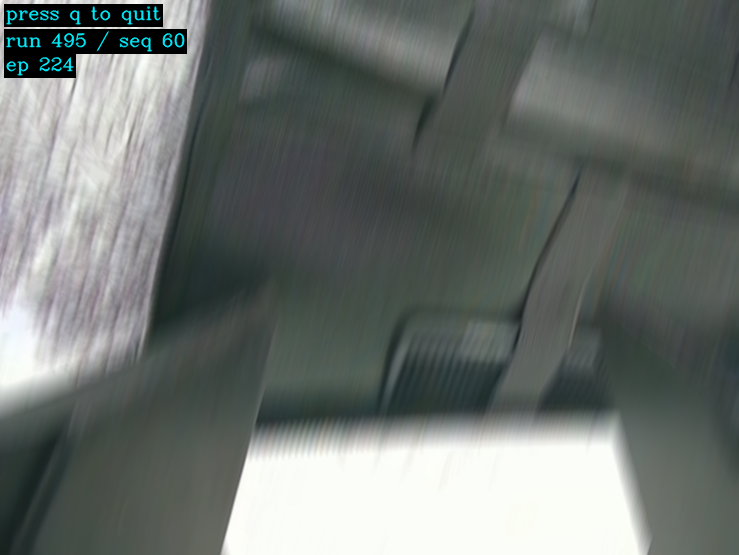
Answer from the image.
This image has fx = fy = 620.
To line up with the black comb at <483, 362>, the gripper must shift right.
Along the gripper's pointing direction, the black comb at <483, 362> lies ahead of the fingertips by 0.01 m.
